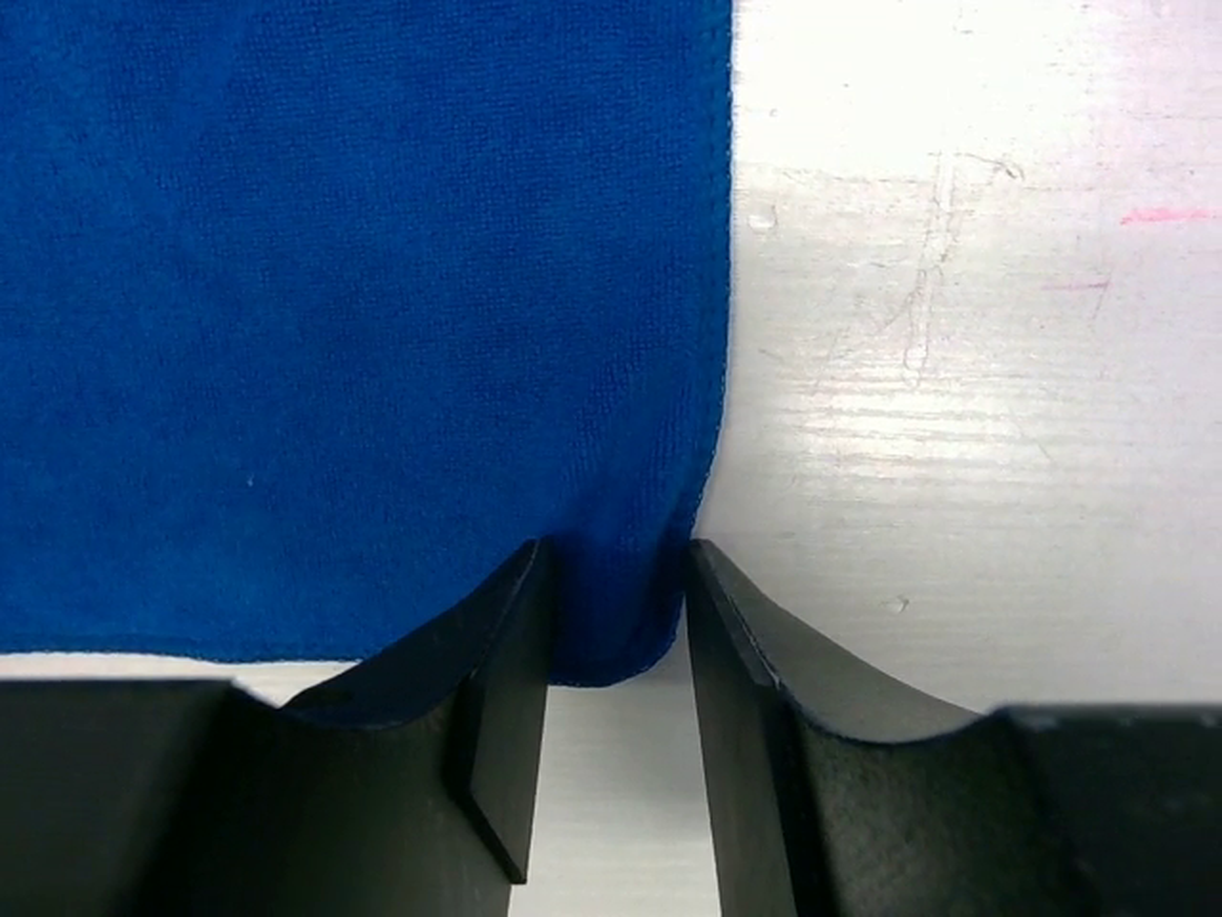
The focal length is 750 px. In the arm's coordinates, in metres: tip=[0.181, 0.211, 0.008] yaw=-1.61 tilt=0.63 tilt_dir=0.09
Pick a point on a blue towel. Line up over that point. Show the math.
Blue towel: at (367, 272)
Where the gripper would land: (620, 558)
Error right in the picture ≈ -0.046 m
Error up in the picture ≈ 0.055 m
Picture right, in the arm's axes = (cos(yaw), sin(yaw)) = (cos(-1.61), sin(-1.61)) = (-0.039, -0.999)
Picture up, in the arm's axes = (-sin(yaw), cos(yaw)) = (0.999, -0.039)
Move = error right × picture right + error up × picture up = -0.046 × (-0.039, -0.999) + 0.055 × (0.999, -0.039) = (0.057, 0.044) m
Target = tip + move = (0.181, 0.211) + (0.057, 0.044) = (0.238, 0.255) m
Length of the move = √(0.057² + 0.044²) = 0.072 m
Lined up already (within 0.02 m)? 0.072 ≥ 0.02, so no
